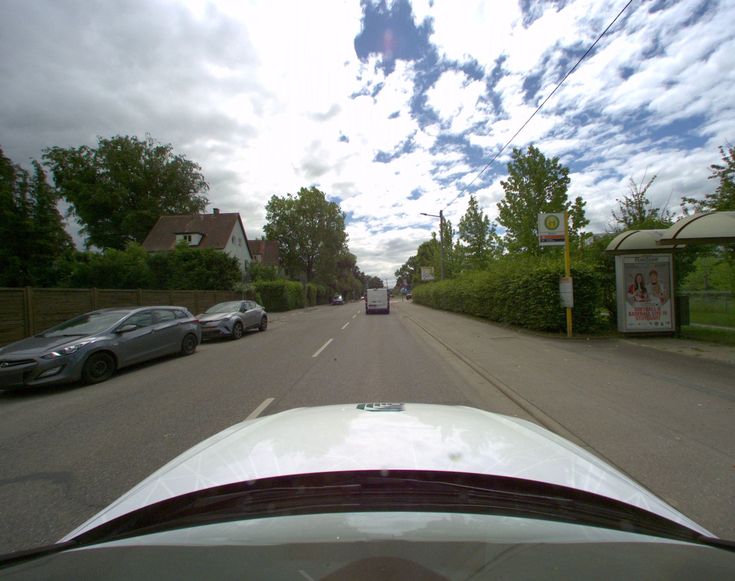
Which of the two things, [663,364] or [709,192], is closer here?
[663,364]

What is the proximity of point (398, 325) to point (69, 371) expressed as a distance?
35.1 feet

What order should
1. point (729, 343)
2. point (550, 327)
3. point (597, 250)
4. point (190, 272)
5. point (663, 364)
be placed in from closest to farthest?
point (663, 364) → point (729, 343) → point (597, 250) → point (550, 327) → point (190, 272)

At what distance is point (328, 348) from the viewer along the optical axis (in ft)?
27.0

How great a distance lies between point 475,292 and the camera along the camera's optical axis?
582 inches

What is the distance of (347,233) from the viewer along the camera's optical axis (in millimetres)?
59521

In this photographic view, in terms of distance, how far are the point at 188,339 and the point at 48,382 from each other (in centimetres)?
335

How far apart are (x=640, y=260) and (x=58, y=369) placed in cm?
1317

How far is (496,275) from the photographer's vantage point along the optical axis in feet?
39.6

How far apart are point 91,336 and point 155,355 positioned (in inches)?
62.5

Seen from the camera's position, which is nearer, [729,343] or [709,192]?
[729,343]

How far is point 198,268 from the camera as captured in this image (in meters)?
20.2

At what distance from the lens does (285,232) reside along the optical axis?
58.9 metres

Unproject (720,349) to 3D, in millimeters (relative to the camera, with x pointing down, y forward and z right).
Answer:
(1195, 5744, 7188)

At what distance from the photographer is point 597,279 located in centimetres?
838

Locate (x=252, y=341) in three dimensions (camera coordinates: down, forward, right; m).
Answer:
(1.78, 10.61, -4.08)

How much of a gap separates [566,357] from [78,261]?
30.3 meters

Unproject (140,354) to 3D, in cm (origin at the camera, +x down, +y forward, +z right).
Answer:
(146, 700, -527)

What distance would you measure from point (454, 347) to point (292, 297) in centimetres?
2688

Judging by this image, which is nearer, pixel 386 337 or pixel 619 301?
pixel 619 301

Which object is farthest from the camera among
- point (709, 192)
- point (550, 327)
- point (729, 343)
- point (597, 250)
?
point (709, 192)

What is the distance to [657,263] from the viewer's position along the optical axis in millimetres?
7463

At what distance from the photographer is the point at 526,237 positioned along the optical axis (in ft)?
41.8
